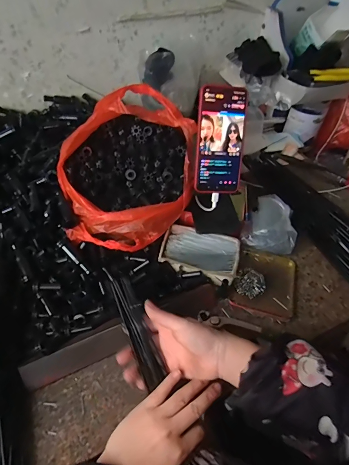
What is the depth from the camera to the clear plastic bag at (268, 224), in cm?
58.5
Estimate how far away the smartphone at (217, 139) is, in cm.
50.2
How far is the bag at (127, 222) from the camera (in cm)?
51.7
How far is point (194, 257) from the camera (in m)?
0.52
